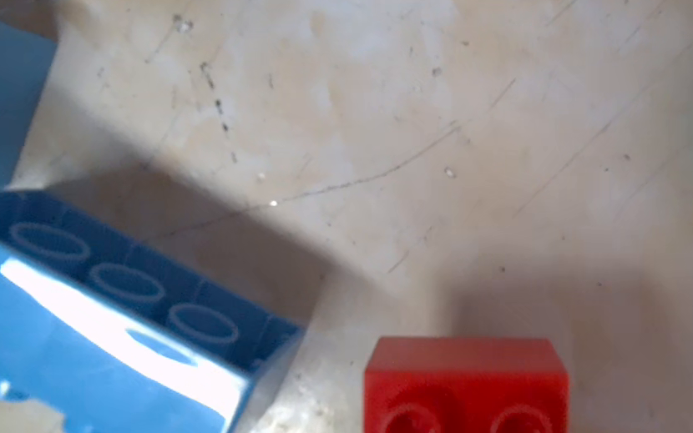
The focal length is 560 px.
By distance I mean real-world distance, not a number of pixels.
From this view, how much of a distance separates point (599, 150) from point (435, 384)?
0.200 ft

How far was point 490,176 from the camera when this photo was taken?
0.380 feet

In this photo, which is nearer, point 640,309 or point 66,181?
point 640,309

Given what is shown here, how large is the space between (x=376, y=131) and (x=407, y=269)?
0.092 ft

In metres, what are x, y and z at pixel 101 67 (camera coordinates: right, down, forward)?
(-0.049, -0.029, 0.130)

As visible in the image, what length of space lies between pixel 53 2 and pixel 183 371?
0.265ft

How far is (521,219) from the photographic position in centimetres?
11.5

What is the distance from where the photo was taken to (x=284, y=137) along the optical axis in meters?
0.123

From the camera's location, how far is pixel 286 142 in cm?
12.3

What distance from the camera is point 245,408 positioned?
0.316ft

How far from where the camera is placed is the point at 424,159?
0.118 metres

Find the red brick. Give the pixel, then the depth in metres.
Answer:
(465, 412), 0.082 metres

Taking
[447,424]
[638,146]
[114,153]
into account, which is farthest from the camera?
[114,153]

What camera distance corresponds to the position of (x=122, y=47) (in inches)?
5.06

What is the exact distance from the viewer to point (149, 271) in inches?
4.69

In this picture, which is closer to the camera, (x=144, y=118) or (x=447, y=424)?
(x=447, y=424)

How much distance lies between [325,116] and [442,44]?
2.8 cm

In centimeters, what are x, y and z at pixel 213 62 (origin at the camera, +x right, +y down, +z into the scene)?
(-2.6, -3.0, 12.5)
